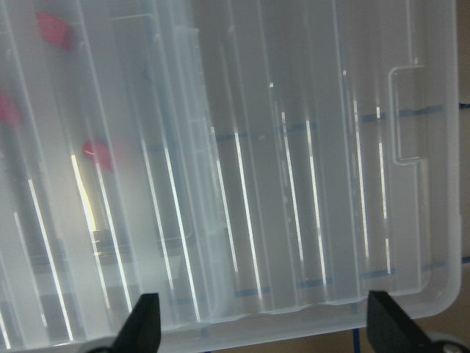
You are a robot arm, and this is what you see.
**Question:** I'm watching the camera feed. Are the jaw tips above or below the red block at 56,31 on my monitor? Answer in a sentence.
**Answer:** In the photo, the jaw tips are below the red block at 56,31.

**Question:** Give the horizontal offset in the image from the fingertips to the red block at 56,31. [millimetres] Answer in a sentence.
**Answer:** The left/right displacement of the red block at 56,31 relative to the tool tip is 165 mm left.

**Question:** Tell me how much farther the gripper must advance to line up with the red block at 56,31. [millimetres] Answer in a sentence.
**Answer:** Ignoring sideways offset, the red block at 56,31 is ahead of the fingertips along the tool axis by 141 mm.

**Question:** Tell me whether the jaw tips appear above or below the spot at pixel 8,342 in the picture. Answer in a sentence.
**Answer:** In the picture, the jaw tips are above the spot at pixel 8,342.

